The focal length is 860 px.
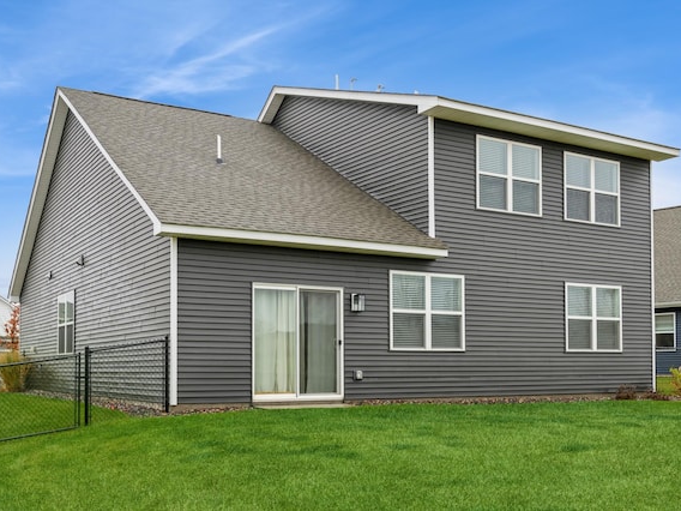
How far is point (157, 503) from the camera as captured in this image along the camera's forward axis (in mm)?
7873

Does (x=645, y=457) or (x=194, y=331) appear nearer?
(x=645, y=457)

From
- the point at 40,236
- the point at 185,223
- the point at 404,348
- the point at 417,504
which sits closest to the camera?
the point at 417,504

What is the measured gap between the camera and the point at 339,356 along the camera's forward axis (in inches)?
591

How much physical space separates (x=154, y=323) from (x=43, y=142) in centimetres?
882

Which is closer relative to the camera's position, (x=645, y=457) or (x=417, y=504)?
(x=417, y=504)

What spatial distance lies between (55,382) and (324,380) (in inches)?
322

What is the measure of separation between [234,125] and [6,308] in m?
39.6

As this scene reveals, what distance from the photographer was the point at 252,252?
14084 mm

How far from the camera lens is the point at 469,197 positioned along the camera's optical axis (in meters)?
16.8

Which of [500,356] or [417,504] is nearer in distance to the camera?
[417,504]

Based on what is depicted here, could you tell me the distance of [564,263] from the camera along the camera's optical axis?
18.3 m

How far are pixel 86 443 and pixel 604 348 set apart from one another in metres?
12.0

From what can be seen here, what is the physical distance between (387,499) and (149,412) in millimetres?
6672

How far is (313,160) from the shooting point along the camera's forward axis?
62.9 feet

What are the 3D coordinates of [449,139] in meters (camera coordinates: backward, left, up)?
(-16.50, -2.07, 2.21)

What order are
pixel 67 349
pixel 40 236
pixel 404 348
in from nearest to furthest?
pixel 404 348
pixel 67 349
pixel 40 236

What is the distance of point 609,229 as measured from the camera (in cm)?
1921

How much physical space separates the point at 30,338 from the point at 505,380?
1252 cm

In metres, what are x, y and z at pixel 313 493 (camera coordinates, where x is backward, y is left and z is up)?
(-7.69, 0.24, -2.12)

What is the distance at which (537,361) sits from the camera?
58.0ft

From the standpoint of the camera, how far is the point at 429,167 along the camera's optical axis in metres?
16.2

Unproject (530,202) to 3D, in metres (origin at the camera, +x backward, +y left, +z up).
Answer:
(-17.85, -3.92, 1.10)
